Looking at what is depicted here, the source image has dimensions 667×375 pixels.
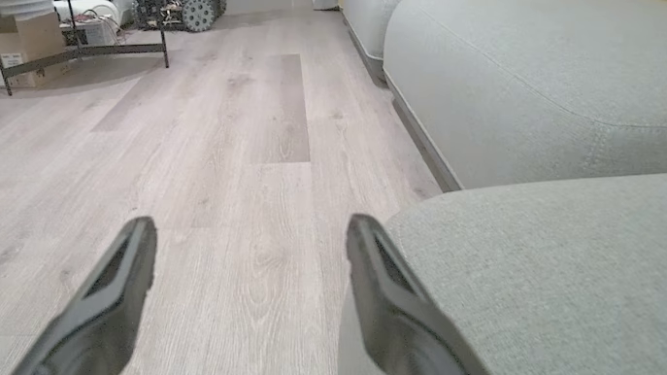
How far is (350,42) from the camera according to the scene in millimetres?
2375

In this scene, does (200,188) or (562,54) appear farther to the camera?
(200,188)

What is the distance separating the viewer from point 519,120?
0.720 metres

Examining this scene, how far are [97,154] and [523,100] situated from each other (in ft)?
3.715

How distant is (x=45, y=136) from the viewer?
4.825 ft

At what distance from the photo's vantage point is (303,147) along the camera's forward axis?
4.418ft

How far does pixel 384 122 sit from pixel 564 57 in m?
0.740

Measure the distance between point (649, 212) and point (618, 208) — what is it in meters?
0.018

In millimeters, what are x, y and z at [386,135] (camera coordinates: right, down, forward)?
(145, -145, 1406)

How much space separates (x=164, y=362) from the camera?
2.319ft

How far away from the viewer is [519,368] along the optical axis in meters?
0.277

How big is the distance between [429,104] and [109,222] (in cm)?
75.3

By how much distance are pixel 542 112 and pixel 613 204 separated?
311 millimetres

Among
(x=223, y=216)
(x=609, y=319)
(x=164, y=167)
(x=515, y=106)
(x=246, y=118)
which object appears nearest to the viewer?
(x=609, y=319)

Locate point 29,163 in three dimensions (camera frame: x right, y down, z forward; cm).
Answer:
(-87.9, -6.3, 128.6)

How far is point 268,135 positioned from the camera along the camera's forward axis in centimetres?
142.7

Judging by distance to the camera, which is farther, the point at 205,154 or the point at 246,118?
the point at 246,118

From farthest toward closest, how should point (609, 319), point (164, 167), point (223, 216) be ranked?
point (164, 167), point (223, 216), point (609, 319)

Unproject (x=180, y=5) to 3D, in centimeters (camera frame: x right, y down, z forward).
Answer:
(-93.6, -112.0, 282.4)

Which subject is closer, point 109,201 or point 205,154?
point 109,201

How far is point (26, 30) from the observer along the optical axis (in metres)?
1.840

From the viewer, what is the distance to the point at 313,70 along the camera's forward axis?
198.2 cm

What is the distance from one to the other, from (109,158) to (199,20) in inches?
70.43
